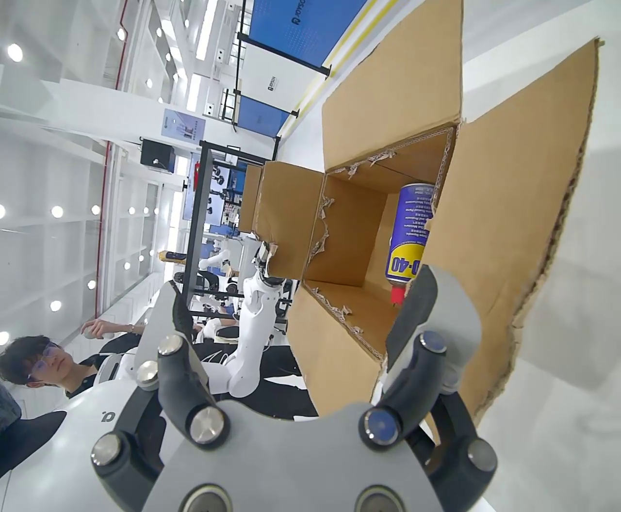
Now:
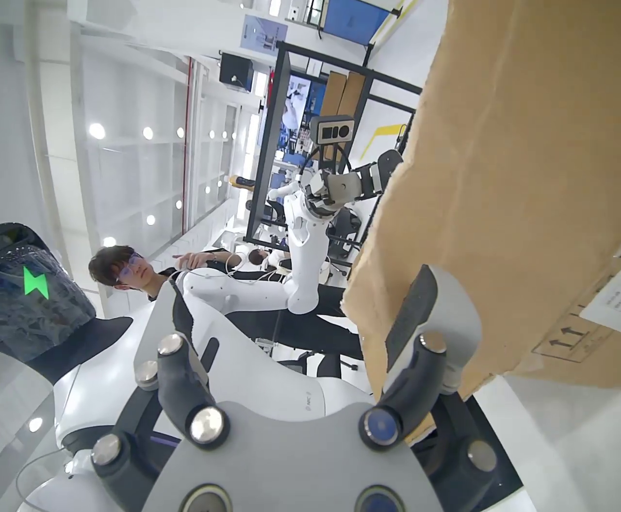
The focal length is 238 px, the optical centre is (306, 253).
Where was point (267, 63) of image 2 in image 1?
[188, 149]
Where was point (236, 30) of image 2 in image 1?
[156, 121]
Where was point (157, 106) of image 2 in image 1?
[69, 185]
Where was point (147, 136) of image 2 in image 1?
[56, 214]
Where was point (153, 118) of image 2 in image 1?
[64, 196]
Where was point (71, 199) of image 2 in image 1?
out of view
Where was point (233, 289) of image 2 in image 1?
hidden
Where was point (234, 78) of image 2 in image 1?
[155, 161]
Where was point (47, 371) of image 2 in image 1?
out of view
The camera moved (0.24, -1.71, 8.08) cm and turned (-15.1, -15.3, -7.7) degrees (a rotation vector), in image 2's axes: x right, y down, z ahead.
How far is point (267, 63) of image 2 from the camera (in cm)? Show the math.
Match in image 1: (188, 149)
Lens distortion: too large to triangulate
Estimated depth ≈ 324.0 cm
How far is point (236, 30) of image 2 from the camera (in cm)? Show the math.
Match in image 1: (156, 121)
Lens distortion: too large to triangulate
Estimated depth ≈ 305.4 cm
